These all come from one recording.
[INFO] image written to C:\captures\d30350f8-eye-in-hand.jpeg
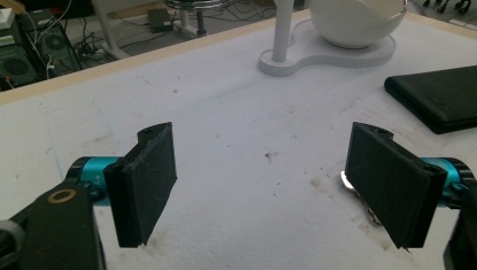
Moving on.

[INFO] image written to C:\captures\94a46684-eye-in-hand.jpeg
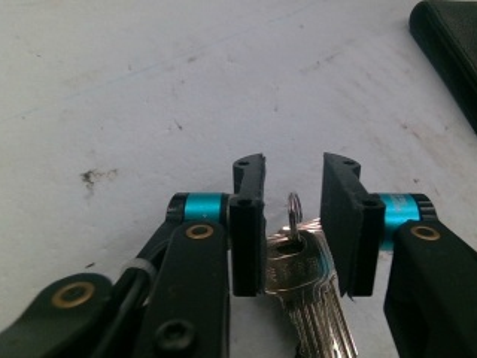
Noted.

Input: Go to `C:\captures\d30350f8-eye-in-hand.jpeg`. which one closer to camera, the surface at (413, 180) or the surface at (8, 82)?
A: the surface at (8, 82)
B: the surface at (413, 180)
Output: B
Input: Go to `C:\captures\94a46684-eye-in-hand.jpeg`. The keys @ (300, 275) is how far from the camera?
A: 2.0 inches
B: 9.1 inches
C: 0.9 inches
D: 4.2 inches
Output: D
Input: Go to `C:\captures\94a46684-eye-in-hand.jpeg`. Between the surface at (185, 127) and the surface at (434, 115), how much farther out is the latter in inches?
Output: 0.9 inches
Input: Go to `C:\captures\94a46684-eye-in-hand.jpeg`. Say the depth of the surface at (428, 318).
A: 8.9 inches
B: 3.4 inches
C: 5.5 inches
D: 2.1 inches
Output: D
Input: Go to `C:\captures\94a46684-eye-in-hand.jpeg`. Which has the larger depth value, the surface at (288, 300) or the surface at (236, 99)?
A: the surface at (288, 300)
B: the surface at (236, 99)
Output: B
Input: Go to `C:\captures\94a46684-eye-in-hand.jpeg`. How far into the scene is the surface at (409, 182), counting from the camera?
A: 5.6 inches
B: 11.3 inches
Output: A
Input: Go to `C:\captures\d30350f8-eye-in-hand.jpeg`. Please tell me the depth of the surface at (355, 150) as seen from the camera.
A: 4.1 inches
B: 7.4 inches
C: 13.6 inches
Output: A
